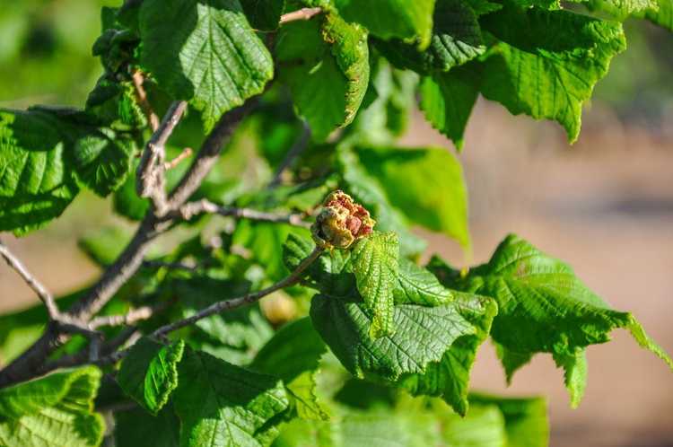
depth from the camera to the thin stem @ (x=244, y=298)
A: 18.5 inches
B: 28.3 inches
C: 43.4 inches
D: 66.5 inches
A: 18.5 inches
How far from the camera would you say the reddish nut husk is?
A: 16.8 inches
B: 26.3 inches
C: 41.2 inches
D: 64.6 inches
A: 16.8 inches
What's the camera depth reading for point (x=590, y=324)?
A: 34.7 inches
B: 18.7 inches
B: 18.7 inches
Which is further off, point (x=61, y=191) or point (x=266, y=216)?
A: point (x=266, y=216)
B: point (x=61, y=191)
A: point (x=266, y=216)
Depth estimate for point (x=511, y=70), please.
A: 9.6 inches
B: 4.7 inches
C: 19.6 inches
C: 19.6 inches
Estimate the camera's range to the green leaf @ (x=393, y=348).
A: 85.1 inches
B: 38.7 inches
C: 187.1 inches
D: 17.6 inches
D: 17.6 inches
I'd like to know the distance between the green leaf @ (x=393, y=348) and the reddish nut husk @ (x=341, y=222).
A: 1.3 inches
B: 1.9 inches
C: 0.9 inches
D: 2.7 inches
B: 1.9 inches
